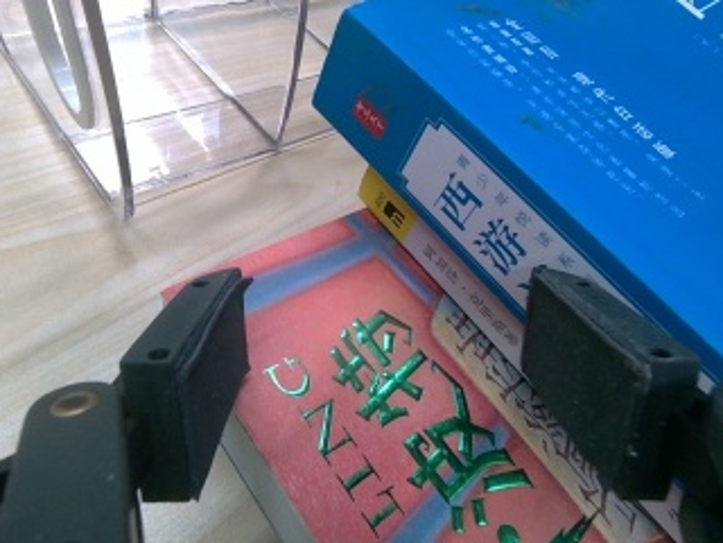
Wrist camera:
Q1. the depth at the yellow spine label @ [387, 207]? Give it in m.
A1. 0.125 m

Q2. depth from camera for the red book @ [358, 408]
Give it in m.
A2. 0.108 m

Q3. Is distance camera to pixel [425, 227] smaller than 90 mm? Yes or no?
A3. no

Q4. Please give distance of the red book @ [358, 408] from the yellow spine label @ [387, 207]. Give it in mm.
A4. 50 mm

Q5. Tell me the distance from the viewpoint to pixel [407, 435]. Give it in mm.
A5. 109 mm

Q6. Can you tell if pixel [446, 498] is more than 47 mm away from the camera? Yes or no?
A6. yes

